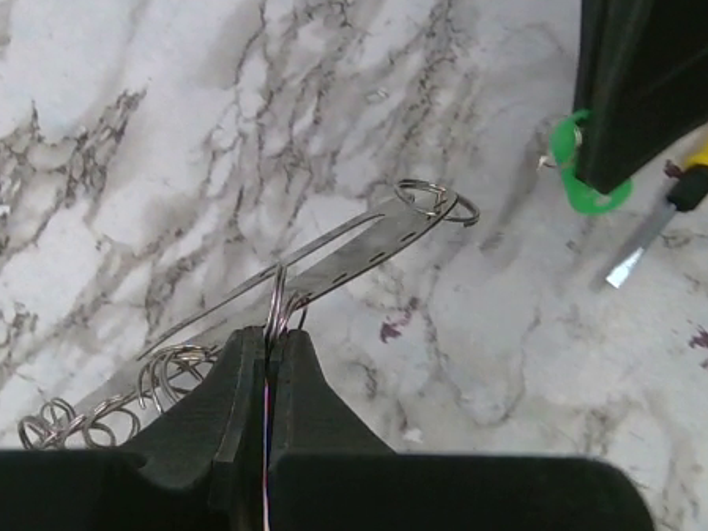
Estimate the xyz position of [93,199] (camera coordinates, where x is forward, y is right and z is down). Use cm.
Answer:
(29.1, -12.7, -3.2)

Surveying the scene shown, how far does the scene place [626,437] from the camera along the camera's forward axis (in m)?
0.273

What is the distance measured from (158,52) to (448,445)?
0.237 metres

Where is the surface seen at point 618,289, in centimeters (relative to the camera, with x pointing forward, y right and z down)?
(28.7, 11.8, 1.1)

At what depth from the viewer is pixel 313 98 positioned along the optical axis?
30.4 cm

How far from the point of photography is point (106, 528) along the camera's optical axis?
0.035 m

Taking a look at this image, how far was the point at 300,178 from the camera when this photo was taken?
295mm

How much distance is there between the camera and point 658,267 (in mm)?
289

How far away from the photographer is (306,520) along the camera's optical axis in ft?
0.102

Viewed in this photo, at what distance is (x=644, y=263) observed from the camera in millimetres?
290

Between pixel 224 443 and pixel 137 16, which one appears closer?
pixel 224 443

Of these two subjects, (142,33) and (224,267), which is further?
(142,33)

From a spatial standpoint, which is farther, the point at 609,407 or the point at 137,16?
the point at 137,16

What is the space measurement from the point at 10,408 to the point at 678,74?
0.957ft

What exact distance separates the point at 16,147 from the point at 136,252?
0.282 ft

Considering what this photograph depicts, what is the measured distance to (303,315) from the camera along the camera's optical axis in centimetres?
27.3

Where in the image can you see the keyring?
[313,268]

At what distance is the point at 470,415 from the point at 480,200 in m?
0.098
